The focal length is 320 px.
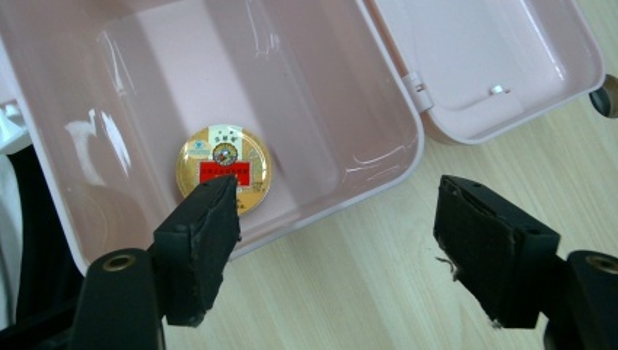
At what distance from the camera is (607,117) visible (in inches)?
13.04

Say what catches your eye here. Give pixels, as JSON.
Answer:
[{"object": "red label", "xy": [223, 169]}]

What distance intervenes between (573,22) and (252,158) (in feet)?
0.801

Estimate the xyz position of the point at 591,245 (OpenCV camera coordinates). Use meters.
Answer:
(0.274, 0.068, 0.304)

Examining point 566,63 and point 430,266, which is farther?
point 430,266

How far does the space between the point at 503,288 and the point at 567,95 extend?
0.205 metres

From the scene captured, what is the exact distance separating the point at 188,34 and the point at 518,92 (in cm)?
25.8

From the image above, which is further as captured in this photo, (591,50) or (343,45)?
(591,50)

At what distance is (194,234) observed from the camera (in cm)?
6.8

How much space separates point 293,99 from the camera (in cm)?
27.6

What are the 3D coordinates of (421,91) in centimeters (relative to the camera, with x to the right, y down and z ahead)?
(5.5, -4.0, 15.1)

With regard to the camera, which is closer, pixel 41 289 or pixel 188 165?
pixel 188 165

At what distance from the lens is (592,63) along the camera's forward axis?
215 millimetres

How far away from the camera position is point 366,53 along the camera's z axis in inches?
6.64

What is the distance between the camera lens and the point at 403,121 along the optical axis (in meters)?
0.161

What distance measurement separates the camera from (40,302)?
277 mm

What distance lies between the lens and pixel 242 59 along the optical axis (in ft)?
0.900

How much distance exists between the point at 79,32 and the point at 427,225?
1.095 ft
